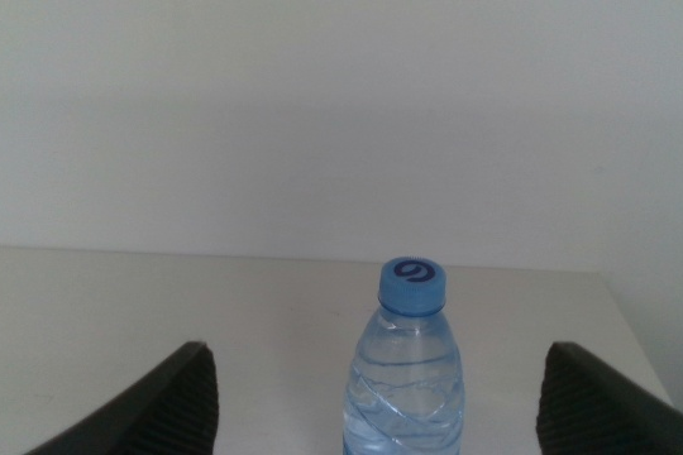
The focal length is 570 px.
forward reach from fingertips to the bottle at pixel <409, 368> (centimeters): 12
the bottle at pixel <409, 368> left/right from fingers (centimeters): right by 2
